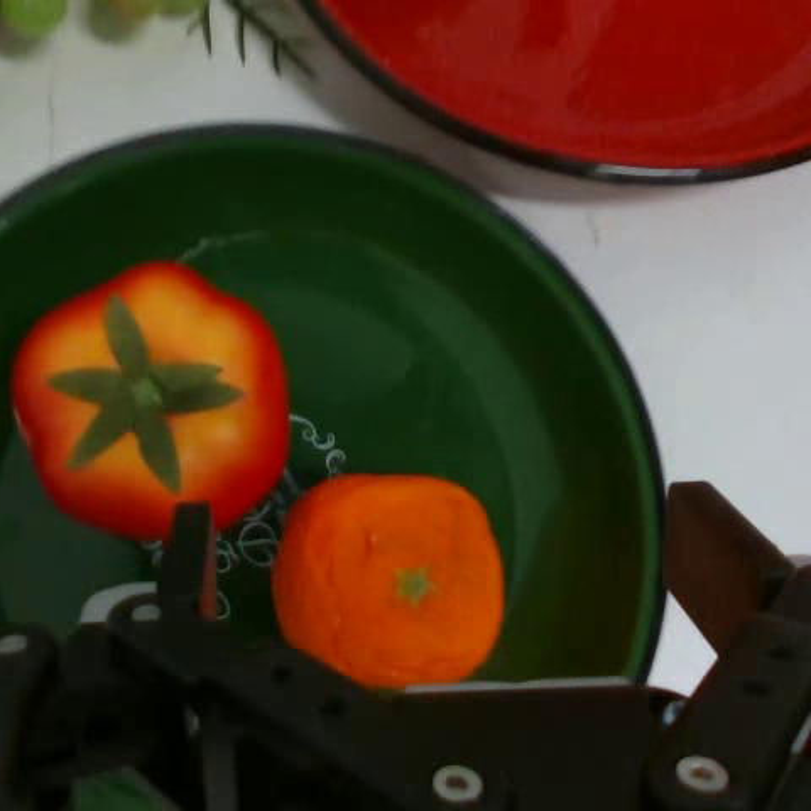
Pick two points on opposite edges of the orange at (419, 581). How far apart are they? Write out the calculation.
Physical size ≈ 5.7 cm
Edges: (272, 581), (502, 581)
Size in the image = 502 − 272 = 230 px
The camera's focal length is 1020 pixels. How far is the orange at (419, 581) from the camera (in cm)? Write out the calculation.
Depth = focal length × physical size ÷ size in the image = 1020 × 5.7 ÷ 230 = 25.3 cm
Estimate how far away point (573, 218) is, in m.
0.318
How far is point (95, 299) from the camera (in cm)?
25.5
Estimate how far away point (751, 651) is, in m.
0.112
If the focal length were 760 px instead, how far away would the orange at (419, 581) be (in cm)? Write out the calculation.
Depth = focal length × physical size ÷ size in the image = 760 × 5.7 ÷ 230 = 18.8 cm
